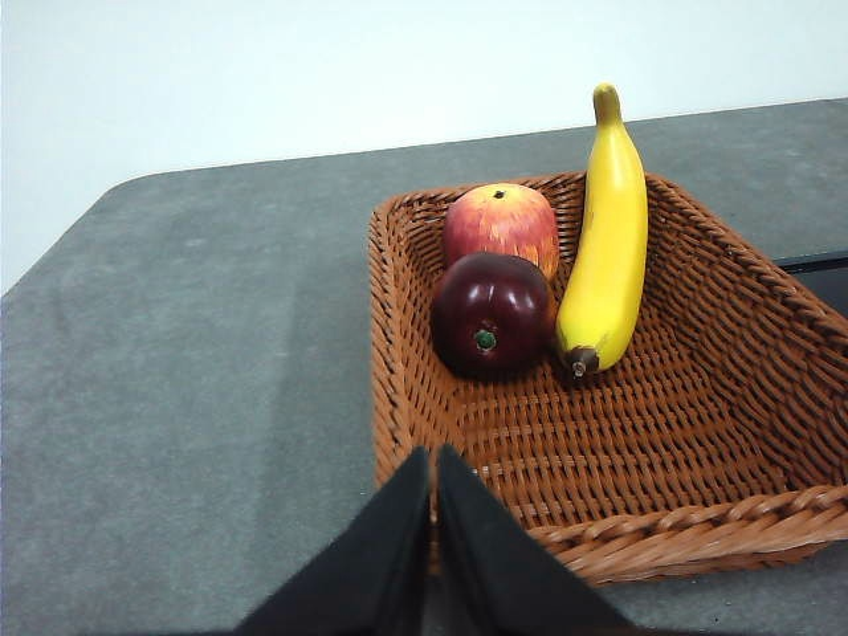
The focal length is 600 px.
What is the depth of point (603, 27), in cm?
65.9
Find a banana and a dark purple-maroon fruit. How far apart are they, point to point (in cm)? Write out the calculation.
Banana: at (599, 308), depth ≈ 29.6 cm
Dark purple-maroon fruit: at (493, 317), depth ≈ 29.0 cm
Gap across the image ≈ 5.3 cm
Depth gap = 29.6 − 29.0 = 0.6 cm
Straight-line distance = √(gap across the image² + depth gap²) = √(5.3² + 0.6²) = 5.3 cm
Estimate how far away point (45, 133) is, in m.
0.646
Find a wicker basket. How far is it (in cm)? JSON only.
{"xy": [696, 457], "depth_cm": 26.6}
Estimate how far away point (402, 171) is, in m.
0.637
